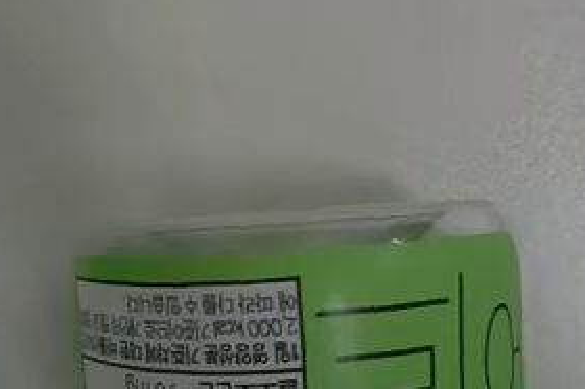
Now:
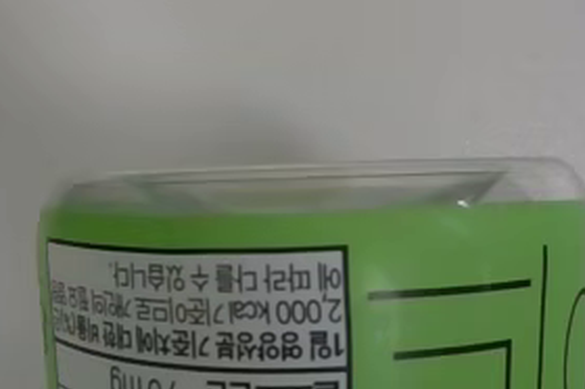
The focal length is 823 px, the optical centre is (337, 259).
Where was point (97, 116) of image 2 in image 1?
[82, 125]
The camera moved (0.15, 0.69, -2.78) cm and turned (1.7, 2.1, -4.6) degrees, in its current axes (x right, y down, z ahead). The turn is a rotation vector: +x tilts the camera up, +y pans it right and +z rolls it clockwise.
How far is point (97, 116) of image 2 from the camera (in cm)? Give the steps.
In image 1: (82, 125)
Lens distortion: small
Corrected for the turn = (82, 125) rotated by (-1.7, -2.1, 4.6) degrees = (61, 127)
Parallax in x = 61 - 97 = -36 px
Pixels from centre = 61 - 337 = -276 px
Depth = (focal length · move right - pixels from centre · move ahead) / parallax = (823 · 0.15 - (-276) · (-2.78)) / (-36) = (123.45 - 767.28) / (-36) = -643.83 / (-36) = 17.9 cm
